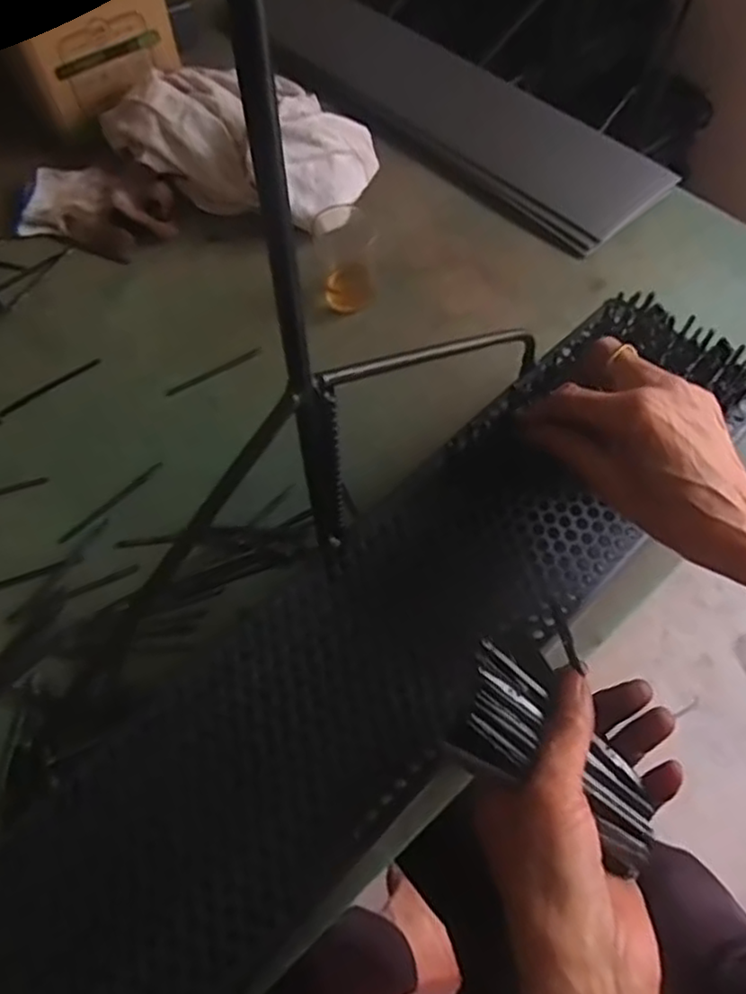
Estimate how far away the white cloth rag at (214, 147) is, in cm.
70.7
